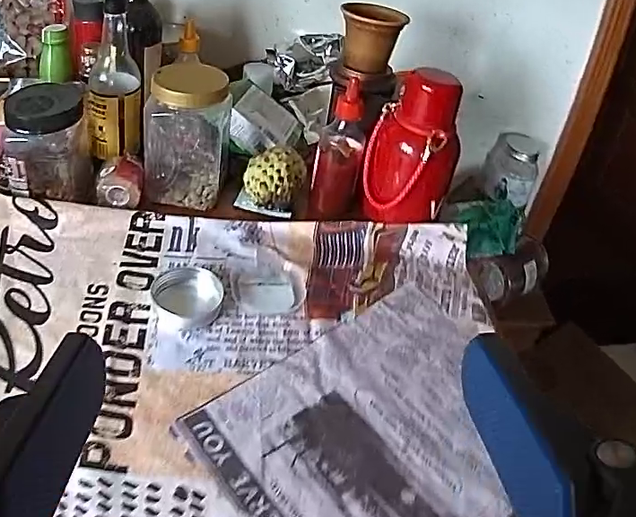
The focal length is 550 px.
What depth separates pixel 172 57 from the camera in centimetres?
71.2

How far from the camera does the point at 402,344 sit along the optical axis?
544 millimetres

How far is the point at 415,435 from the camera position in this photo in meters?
0.464

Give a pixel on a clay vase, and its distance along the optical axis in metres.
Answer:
[371, 35], 0.606 metres

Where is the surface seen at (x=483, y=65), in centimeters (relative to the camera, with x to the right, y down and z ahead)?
(29.7, -33.2, 89.9)

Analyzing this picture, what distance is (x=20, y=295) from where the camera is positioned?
0.502m

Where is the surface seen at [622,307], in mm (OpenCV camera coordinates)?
(1099, 201, 1772)

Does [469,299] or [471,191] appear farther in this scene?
[471,191]

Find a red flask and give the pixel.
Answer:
(413, 148)

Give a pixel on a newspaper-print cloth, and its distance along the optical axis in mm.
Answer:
[120,408], 437 mm

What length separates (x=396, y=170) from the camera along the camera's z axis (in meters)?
0.607

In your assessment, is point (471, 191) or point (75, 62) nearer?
point (75, 62)

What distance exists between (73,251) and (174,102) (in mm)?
199

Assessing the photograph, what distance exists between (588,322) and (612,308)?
0.143 m

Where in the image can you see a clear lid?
(277, 291)

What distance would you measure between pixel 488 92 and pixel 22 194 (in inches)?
30.82

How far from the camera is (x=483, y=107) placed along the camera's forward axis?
95.6 centimetres

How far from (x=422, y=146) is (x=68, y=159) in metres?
0.390

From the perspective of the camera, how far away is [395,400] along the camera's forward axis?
0.491 meters

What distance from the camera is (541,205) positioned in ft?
3.663

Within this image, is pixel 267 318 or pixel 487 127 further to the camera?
pixel 487 127

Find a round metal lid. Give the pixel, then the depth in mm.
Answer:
(188,291), 551 mm

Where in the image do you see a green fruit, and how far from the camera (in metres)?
(277, 176), 0.640 metres
